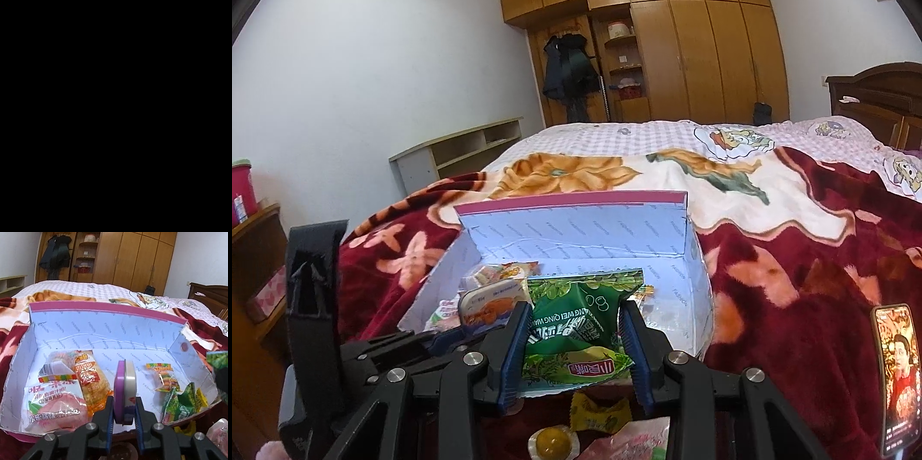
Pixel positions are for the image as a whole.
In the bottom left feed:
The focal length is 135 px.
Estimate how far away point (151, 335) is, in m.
0.246
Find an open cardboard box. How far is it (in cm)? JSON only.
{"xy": [105, 330], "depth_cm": 22.0}
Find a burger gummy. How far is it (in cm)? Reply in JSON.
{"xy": [162, 378], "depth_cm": 19.9}
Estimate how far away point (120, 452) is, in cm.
12.9
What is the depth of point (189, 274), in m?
1.817
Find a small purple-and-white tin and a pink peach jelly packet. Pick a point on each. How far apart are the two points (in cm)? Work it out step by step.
Small purple-and-white tin: pixel (125, 380), depth ≈ 9.2 cm
Pink peach jelly packet: pixel (53, 404), depth ≈ 11.9 cm
Gap across the image ≈ 7.7 cm
Depth gap = 11.9 - 9.2 = 2.7 cm
Distance = √(gap across the image² + depth gap²) = √(7.7² + 2.7²) = 8.2 cm
